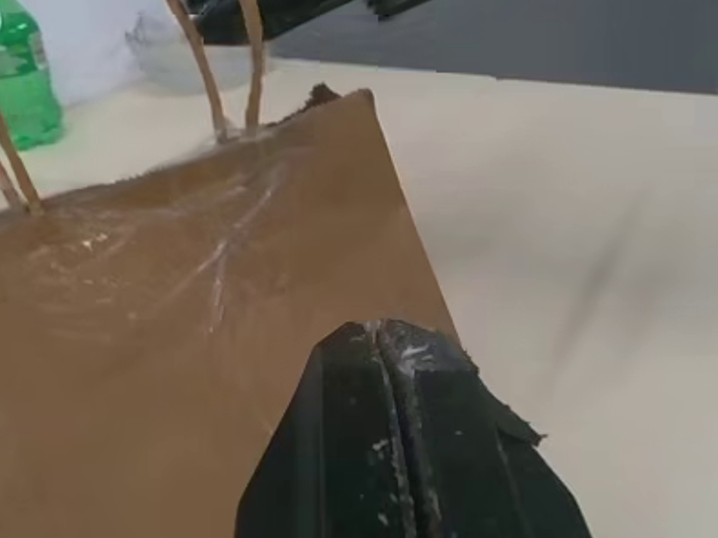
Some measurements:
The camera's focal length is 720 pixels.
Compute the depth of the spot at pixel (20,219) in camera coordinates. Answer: roughly 17.4 cm
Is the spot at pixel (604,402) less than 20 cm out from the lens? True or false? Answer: false
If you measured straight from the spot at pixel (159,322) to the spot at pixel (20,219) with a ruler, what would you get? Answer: roughly 4.7 cm
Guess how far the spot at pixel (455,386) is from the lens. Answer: roughly 7.6 cm
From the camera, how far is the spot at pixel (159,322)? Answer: roughly 20.0 cm
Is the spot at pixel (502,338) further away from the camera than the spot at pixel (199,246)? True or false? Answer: true
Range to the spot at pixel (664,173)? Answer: roughly 48.7 cm
